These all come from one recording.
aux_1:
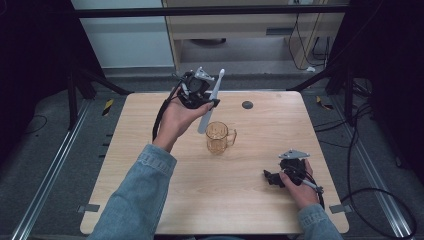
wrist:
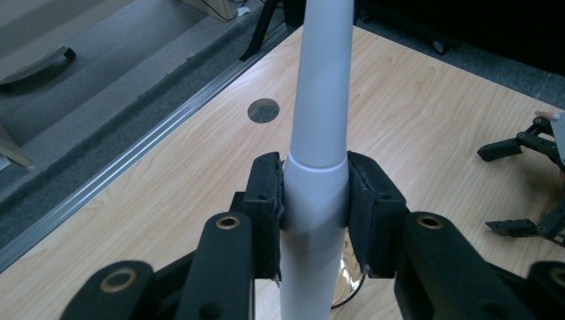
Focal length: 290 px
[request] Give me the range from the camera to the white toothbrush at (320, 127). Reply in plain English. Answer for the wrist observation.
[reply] The white toothbrush at (320, 127) sits about 8.3 cm away.
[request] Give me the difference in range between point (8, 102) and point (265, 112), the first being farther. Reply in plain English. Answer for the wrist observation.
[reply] 95.3 cm farther.
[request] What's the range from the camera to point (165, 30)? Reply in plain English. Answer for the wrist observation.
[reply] The depth is 156.3 cm.
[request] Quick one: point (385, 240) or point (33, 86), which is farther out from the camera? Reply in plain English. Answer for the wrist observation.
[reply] The farther one is point (33, 86).
